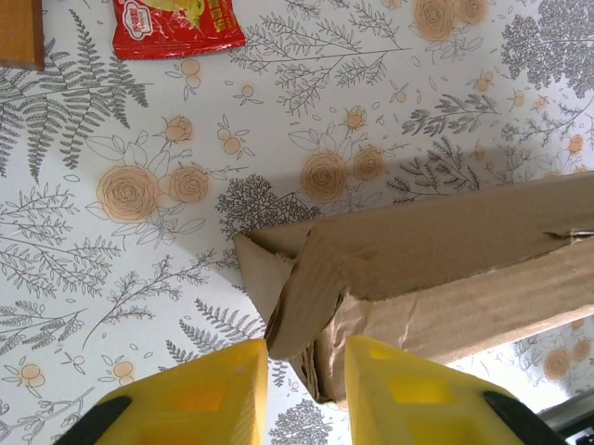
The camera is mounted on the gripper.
Input: I'm trying to figure out where the red snack packet is compared to the tips of the gripper fingers. Can you give me x, y, z in centimetres? The axes follow the camera: x right, y down, z forward.
Output: (-9.6, -16.2, 14.0)
